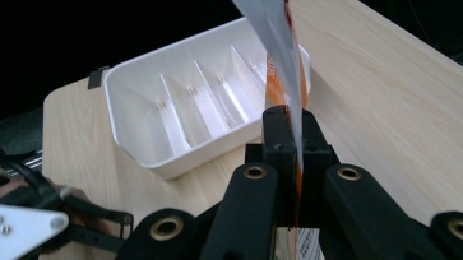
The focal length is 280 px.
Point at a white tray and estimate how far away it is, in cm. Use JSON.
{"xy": [185, 91], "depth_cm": 42.5}
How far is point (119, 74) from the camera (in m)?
0.358
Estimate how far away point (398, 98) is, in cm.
38.5
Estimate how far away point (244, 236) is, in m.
0.051
